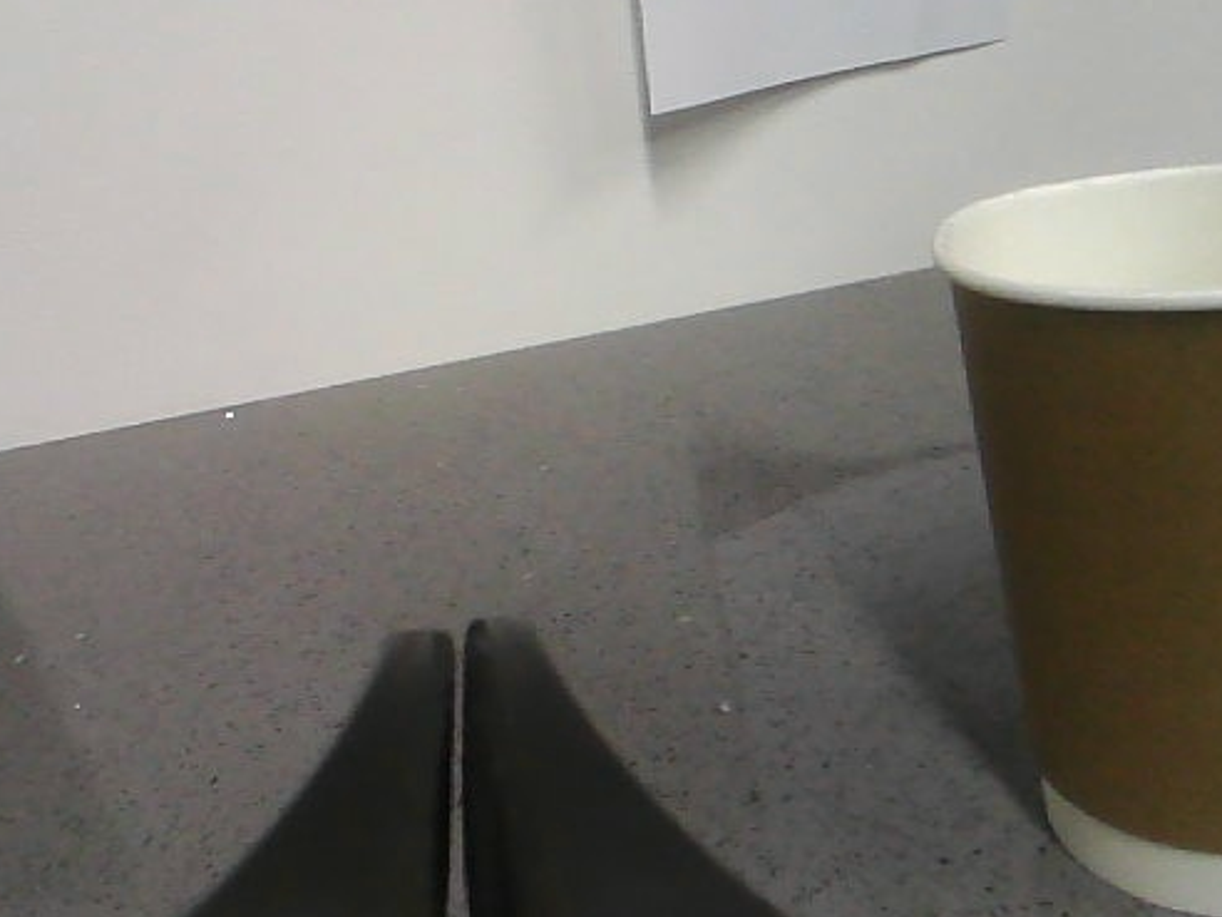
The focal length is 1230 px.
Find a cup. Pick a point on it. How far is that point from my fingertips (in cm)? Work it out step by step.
Where the fingertips would meet: at (459, 695), depth ~ 12.0 cm
Cup: at (1113, 294), depth ~ 20.0 cm
Forward = object depth - fingertip depth = 20.0 - 12.0 = 8.0 cm
Right of the fingertips ~ 10.5 cm
Down from the fingertips ~ -4.5 cm
Straight-line distance = sqrt(forward**2 + right**2 + down**2) = sqrt(8.0**2 + 10.5**2 + (-4.5)**2) = 13.9 cm
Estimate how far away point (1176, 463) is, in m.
0.204
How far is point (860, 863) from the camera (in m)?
0.261
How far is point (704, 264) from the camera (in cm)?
67.0
